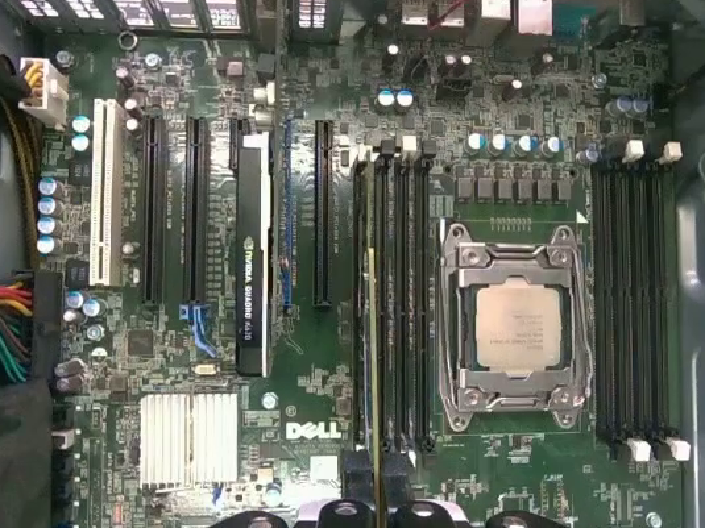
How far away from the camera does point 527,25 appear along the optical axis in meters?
0.245

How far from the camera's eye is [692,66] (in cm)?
26.6

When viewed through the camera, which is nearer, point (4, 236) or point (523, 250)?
point (4, 236)

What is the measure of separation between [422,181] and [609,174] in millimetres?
98

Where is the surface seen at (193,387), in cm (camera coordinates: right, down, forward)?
(-7.6, 5.9, 24.4)

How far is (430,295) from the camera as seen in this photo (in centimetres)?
26.1

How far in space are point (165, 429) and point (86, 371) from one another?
48 millimetres

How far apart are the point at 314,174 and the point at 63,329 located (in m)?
0.140

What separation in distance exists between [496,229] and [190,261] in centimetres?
15.2

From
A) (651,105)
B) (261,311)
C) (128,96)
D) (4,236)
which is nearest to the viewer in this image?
(261,311)

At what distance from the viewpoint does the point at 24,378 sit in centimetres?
21.3

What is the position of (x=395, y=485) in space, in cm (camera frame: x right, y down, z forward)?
(1.2, 5.9, 13.8)

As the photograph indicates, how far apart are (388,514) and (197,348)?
5.92 inches

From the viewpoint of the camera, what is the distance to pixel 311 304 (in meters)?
0.255

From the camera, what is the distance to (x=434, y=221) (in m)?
0.265

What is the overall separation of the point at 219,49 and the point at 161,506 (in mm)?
223

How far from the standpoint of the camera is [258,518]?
0.347ft

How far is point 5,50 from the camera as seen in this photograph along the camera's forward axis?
0.228 meters

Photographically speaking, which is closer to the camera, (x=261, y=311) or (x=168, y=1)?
(x=261, y=311)

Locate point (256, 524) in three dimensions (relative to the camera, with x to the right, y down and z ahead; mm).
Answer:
(-19, 53, 104)

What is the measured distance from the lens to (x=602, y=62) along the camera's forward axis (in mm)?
280

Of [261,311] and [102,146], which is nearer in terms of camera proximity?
[261,311]

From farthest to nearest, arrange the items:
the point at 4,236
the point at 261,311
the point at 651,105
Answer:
the point at 651,105, the point at 4,236, the point at 261,311
